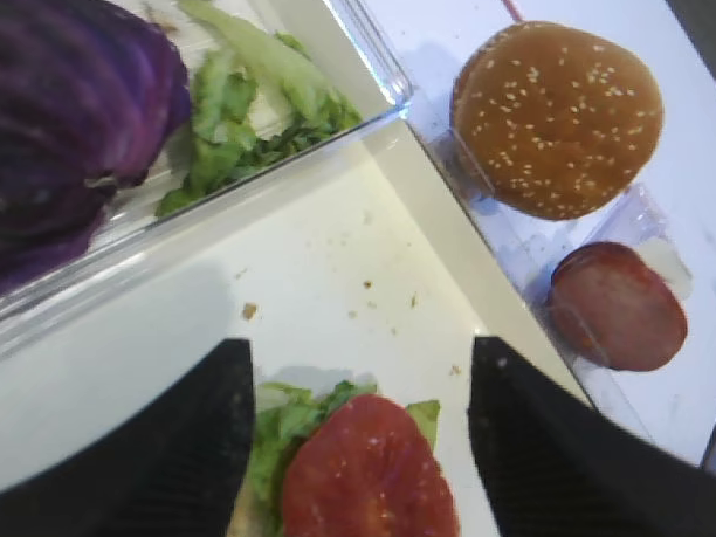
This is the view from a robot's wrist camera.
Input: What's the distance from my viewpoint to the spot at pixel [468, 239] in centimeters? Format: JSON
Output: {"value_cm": 28.0}
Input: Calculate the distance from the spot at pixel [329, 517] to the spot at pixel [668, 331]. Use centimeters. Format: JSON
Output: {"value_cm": 17.7}
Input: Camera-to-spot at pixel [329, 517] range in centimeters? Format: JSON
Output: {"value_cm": 18.0}
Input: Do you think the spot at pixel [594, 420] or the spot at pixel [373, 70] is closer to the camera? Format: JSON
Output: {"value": "spot at pixel [594, 420]"}
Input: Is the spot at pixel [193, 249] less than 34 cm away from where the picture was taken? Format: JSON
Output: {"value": true}
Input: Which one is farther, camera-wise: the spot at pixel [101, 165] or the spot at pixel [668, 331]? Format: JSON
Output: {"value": "spot at pixel [668, 331]"}
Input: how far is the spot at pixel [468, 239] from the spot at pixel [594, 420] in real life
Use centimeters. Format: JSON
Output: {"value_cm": 20.0}
